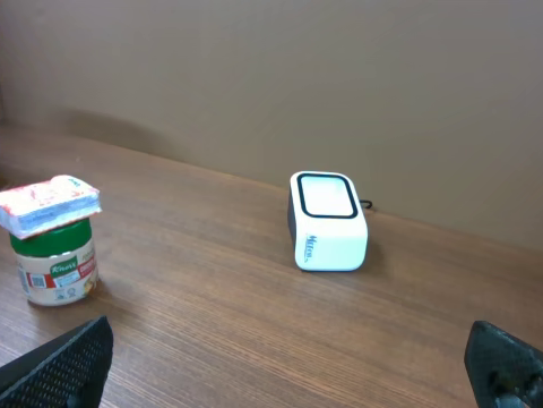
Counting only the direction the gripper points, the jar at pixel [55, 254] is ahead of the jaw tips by 208 mm.
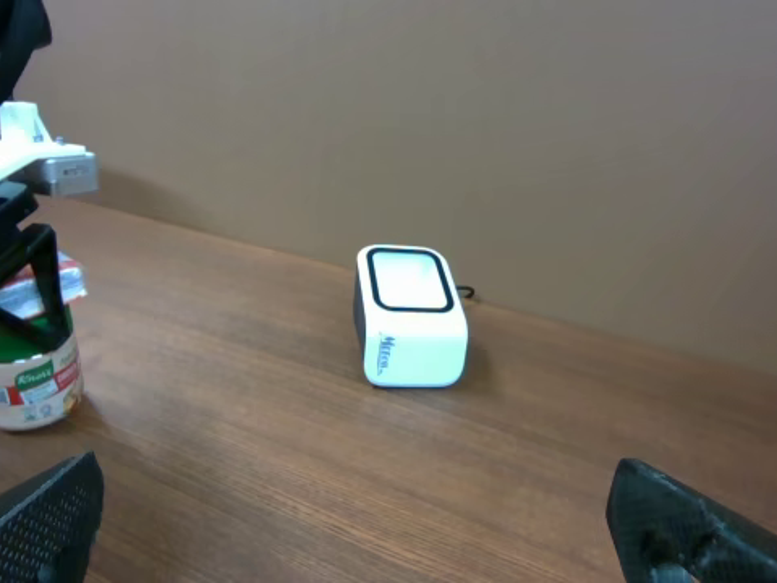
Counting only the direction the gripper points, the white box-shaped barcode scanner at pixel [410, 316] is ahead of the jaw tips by 326 mm.
